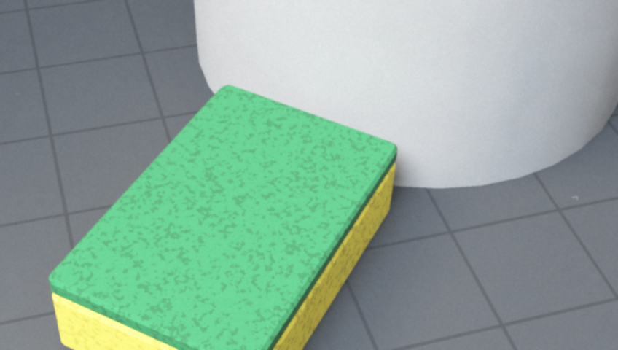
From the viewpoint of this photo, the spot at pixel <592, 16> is 30.4 centimetres away.
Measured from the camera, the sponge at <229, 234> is 28.1 centimetres away.
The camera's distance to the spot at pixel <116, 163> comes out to 34.1 centimetres.
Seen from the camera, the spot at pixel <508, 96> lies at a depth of 31.5 centimetres.
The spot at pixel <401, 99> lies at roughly 31.3 centimetres from the camera.
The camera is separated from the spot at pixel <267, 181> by 29.7 centimetres.
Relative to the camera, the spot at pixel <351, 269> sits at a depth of 30.9 centimetres.
